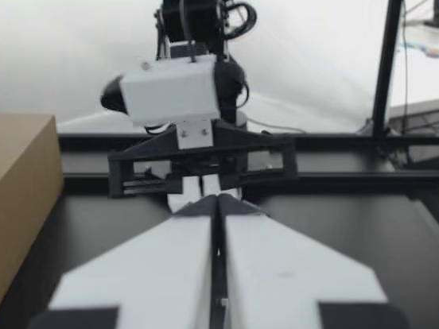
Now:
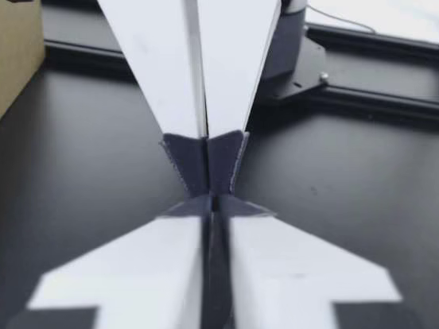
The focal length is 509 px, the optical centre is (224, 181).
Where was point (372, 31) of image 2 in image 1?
[303, 132]
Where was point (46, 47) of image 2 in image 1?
[64, 178]
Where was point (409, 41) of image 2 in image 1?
[331, 134]
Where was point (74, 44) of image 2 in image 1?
[85, 172]
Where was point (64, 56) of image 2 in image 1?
[79, 182]
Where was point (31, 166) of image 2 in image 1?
[69, 255]
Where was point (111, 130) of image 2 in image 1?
[121, 225]
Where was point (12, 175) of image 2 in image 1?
[57, 262]
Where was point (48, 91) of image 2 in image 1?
[71, 207]
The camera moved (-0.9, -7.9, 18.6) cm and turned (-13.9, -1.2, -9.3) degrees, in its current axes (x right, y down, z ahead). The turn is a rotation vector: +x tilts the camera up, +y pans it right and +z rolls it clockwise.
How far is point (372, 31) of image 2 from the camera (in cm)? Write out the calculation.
Match in image 1: (303, 132)
Lens distortion: small
With the camera's turn undone = (303, 132) rotated by (13.9, 1.2, 9.3) degrees = (336, 17)
Shift in x = 336 - 372 = -36 px
Pixels from centre = 336 - 224 = 112 px
Depth = (focal length * move right - pixels from centre * move ahead) / shift = (509 * (-0.9) - 112 * 18.6) / (-36) = (-458.1 - 2083.2) / (-36) = -2541.3 / (-36) = 70.6 cm
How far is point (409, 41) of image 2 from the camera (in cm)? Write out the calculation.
Match in image 1: (331, 134)
Lens distortion: small
With the camera's turn undone = (331, 134) rotated by (13.9, 1.2, 9.3) degrees = (365, 24)
Shift in x = 365 - 409 = -44 px
Pixels from centre = 365 - 224 = 141 px
Depth = (focal length * move right - pixels from centre * move ahead) / shift = (509 * (-0.9) - 141 * 18.6) / (-44) = (-458.1 - 2622.6) / (-44) = -3080.7 / (-44) = 70.0 cm
